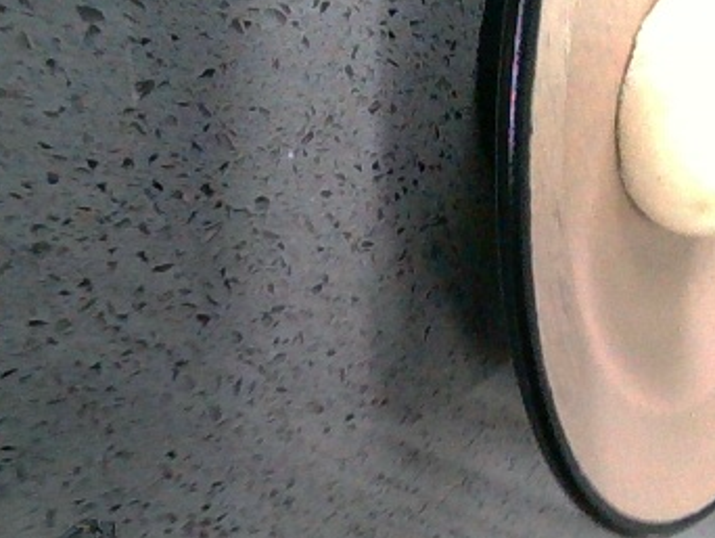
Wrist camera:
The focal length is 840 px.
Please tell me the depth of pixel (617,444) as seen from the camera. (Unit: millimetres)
177 mm
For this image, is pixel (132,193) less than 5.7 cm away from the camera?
nope
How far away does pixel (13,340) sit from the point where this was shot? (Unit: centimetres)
12 cm
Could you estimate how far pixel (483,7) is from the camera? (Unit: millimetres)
185 mm
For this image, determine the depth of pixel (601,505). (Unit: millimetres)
163 mm
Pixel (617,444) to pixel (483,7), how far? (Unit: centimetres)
10 cm
